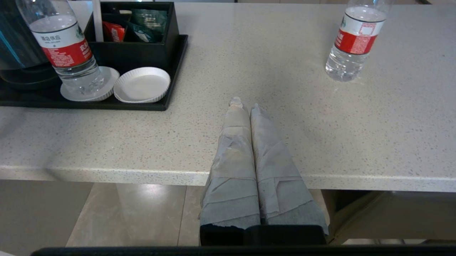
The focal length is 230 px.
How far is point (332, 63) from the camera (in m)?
0.44
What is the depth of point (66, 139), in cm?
36.1
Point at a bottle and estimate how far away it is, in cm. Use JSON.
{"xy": [366, 11], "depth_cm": 35.2}
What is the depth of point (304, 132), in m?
0.36
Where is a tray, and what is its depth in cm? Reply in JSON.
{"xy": [45, 98], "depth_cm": 41.0}
